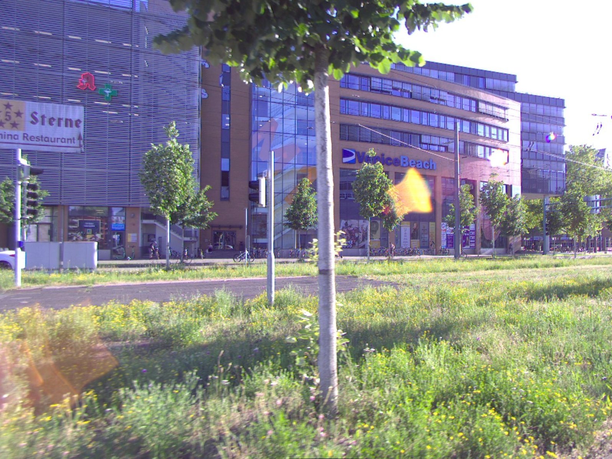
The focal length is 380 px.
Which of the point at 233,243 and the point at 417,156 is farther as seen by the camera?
the point at 417,156

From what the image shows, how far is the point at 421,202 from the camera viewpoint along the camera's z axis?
164 ft

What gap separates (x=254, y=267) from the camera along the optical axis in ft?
58.1

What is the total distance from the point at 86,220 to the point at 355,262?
26022 millimetres

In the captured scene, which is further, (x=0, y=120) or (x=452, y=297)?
(x=0, y=120)

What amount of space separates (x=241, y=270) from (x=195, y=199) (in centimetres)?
1553

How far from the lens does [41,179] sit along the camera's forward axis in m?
33.6

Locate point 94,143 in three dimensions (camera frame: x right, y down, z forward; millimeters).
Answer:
(-18791, -7390, 34757)

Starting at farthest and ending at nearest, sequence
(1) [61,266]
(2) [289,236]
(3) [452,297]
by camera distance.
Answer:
(2) [289,236], (1) [61,266], (3) [452,297]

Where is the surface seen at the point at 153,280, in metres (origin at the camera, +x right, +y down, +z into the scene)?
(-5.67, 1.83, 14.36)

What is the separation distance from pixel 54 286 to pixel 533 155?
71.2 meters

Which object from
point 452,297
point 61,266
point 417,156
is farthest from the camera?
point 417,156

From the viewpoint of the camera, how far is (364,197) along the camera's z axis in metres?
21.7

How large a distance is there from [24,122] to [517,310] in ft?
130

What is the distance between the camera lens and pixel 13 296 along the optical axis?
10.9 metres

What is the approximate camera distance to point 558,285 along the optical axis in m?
10.6

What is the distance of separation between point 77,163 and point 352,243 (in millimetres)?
29642

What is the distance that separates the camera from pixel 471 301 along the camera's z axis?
25.3ft

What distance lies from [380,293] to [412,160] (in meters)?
43.1

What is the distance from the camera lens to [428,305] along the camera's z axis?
301 inches

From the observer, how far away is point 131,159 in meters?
35.3

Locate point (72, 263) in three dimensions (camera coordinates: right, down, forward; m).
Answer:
(-9.60, 1.35, 16.08)

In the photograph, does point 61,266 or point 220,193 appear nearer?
point 61,266
